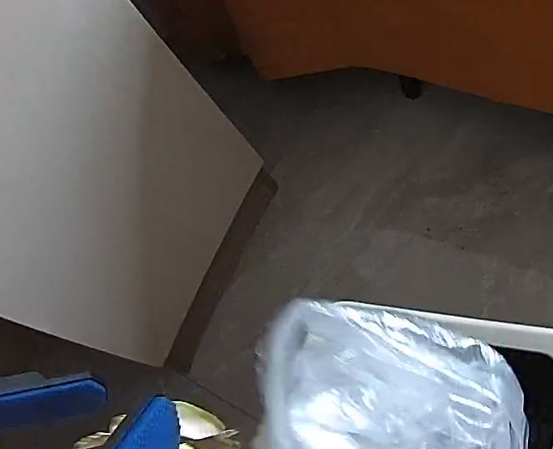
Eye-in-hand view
Compared with the spot at (61,68), the spot at (354,98) is farther from the lens by 40 cm.
Along the camera's viewing axis, the spot at (126,215) is 57 cm out.
The scene depth at the spot at (298,126) is 86 cm.
From the camera's viewpoint, the closer of the spot at (20,49) and the spot at (362,183) is the spot at (20,49).
The z-distance from the camera to the spot at (457,245) is 67 cm.
